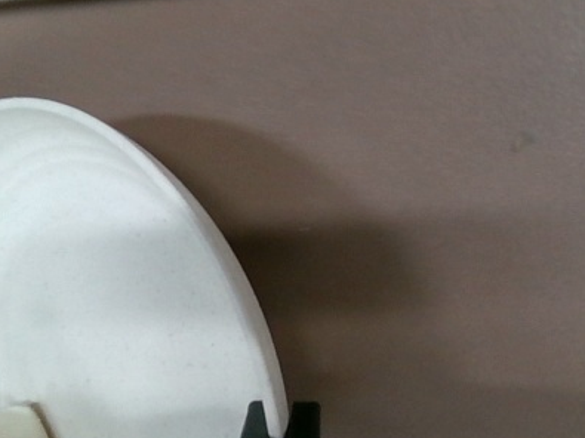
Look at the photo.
<question>does the plate at (65, 312) exceed 0.16 m in distance from the camera
Yes or no? Not visible? Then just say "can't see it".</question>
<answer>Yes.</answer>
<question>quick check: the spot at (556, 49) or the spot at (341, 249) closer to cam? Use a full sentence.</question>
<answer>Checking the spot at (556, 49) against the spot at (341, 249), the one with less depth is the spot at (556, 49).</answer>
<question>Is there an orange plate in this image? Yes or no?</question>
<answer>No.</answer>
